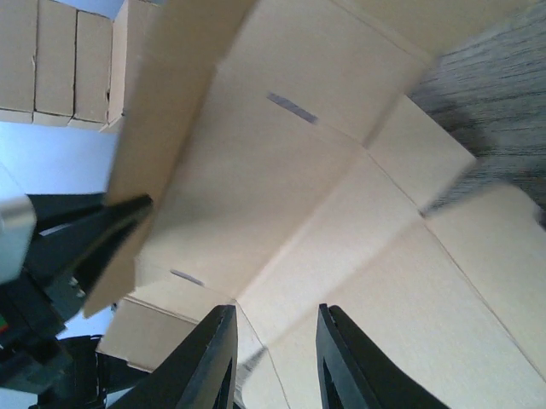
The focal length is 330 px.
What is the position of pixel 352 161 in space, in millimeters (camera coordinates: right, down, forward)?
(51, -27, 210)

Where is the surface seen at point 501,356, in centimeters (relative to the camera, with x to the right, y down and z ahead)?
(9.9, 6.6, 14.2)

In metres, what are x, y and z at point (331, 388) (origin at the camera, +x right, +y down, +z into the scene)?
(0.015, 0.047, 0.084)

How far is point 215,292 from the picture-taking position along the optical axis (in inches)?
12.30

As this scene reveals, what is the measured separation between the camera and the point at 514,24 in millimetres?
142

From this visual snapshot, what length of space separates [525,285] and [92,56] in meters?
0.646

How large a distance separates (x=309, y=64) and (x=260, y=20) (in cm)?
3.4

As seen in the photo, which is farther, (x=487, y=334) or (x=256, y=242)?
(x=256, y=242)

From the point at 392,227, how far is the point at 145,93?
146mm

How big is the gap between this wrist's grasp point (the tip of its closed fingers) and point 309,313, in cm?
15.0

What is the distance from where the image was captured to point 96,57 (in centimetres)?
55.6

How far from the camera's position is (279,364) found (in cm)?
26.2

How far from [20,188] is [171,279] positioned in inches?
20.63

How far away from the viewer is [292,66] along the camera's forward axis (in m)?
0.183

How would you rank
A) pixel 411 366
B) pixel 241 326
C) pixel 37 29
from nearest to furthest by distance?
pixel 411 366 < pixel 241 326 < pixel 37 29

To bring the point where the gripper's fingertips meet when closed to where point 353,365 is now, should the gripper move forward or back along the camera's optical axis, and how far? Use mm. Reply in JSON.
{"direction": "back", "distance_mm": 32}

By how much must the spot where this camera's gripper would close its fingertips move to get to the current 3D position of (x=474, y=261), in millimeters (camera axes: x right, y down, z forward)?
(92, -8, 56)

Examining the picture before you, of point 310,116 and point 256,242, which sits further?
point 256,242

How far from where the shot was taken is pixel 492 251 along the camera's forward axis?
146 mm

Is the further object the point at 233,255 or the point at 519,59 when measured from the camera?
the point at 233,255

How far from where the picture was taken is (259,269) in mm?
286

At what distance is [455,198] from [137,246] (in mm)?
217

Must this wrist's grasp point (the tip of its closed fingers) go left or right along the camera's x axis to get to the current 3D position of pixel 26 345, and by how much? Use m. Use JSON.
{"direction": "left", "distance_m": 0.106}

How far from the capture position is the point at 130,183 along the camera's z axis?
189 mm

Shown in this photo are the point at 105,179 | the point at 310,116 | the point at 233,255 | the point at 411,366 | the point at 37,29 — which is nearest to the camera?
the point at 411,366

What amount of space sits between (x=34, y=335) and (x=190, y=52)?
0.145 metres

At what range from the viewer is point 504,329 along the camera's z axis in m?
0.141
